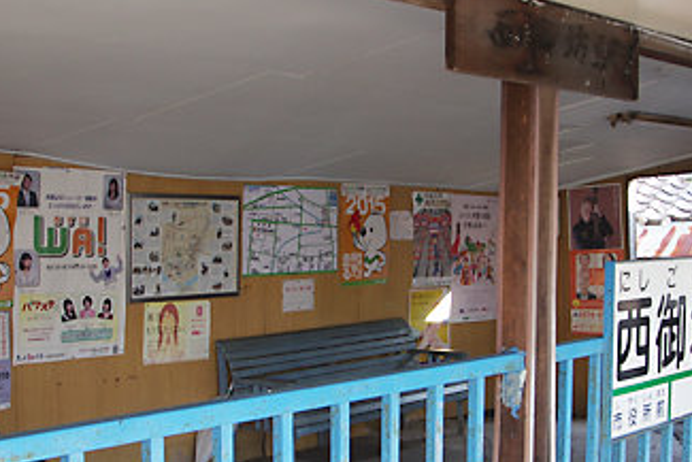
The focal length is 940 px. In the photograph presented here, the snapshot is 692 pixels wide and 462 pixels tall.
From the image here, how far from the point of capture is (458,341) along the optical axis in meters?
7.74

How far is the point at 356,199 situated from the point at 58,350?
2.42 metres

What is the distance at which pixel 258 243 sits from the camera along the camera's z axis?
6.20 metres

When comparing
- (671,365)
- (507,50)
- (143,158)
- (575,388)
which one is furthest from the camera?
(575,388)

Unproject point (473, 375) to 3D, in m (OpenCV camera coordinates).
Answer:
(0.42, 0.48, 3.07)

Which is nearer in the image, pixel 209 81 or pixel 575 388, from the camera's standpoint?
pixel 209 81

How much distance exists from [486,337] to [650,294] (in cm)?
436

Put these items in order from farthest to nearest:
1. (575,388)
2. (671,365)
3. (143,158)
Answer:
(575,388) > (143,158) > (671,365)

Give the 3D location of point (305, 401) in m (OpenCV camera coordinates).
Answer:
(-0.11, 0.47, 2.58)

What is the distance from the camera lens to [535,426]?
338 centimetres

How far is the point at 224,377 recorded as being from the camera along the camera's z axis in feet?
19.6

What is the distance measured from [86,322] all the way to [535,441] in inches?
118

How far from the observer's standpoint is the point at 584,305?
25.9 ft

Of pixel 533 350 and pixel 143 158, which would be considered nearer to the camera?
pixel 533 350

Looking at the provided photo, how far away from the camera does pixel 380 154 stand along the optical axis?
5828mm

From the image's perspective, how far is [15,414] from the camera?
204 inches

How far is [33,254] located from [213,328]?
130 centimetres

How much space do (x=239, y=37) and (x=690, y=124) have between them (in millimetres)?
3622

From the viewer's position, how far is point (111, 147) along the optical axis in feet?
16.5

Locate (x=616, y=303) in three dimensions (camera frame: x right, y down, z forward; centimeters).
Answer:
(104, 28, 354)

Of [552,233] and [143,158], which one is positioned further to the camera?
[143,158]

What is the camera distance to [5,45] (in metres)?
3.37

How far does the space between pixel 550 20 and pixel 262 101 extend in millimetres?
1513
